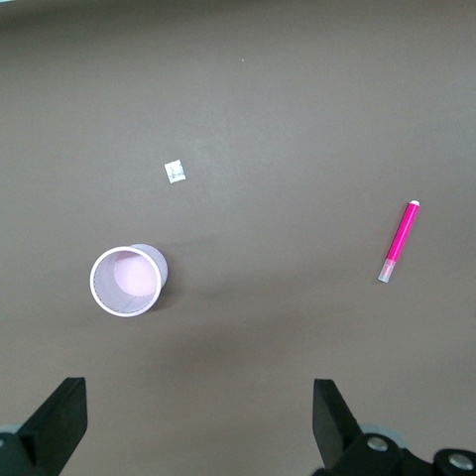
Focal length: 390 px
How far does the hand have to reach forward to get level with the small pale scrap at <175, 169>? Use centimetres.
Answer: 41.1
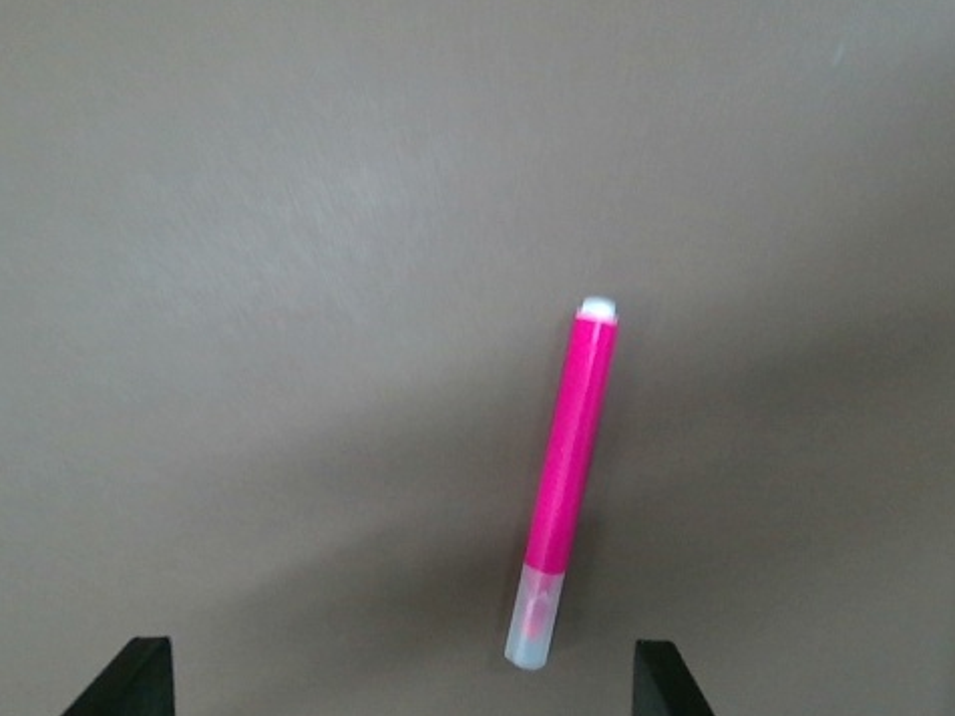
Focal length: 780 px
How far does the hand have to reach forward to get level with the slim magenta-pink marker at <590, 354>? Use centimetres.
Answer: 11.1
